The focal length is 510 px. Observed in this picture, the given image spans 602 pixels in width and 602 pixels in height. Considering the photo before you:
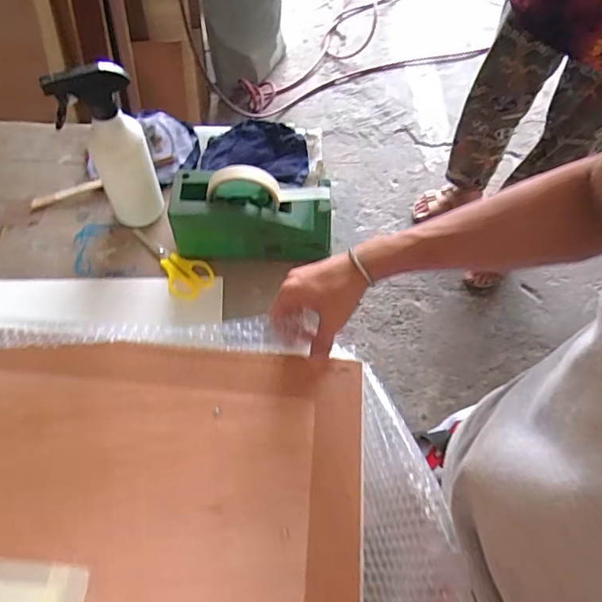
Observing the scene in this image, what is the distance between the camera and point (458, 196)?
166.6 cm

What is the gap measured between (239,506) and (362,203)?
139.4cm

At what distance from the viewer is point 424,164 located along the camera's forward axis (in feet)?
6.001

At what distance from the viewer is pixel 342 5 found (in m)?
2.396

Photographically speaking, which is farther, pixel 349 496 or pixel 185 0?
pixel 185 0

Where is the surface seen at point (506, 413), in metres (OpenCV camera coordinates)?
(0.147, 0.080, 0.387)

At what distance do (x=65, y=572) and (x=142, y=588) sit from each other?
7.1 centimetres

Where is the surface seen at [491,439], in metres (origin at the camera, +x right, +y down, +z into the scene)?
(0.132, 0.095, 0.372)

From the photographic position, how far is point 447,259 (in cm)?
47.7

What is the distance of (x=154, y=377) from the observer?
55.6 centimetres

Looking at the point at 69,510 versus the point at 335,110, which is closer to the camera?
the point at 69,510

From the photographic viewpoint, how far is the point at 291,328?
0.545 m

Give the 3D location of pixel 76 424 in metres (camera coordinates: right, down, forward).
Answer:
(-0.233, 0.127, 0.525)

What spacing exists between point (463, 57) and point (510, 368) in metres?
1.341

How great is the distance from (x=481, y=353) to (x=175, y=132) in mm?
1113

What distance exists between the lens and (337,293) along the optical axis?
1.623 feet

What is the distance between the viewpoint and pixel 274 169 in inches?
29.37

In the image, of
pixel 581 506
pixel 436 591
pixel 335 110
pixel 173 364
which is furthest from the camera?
pixel 335 110

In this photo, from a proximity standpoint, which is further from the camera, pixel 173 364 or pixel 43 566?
pixel 173 364

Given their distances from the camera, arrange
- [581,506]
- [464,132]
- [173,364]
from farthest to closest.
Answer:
[464,132] > [173,364] > [581,506]

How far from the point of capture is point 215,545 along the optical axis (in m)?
0.486

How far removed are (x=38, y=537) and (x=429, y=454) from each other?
0.411 m

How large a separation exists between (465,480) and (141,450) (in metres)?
0.310
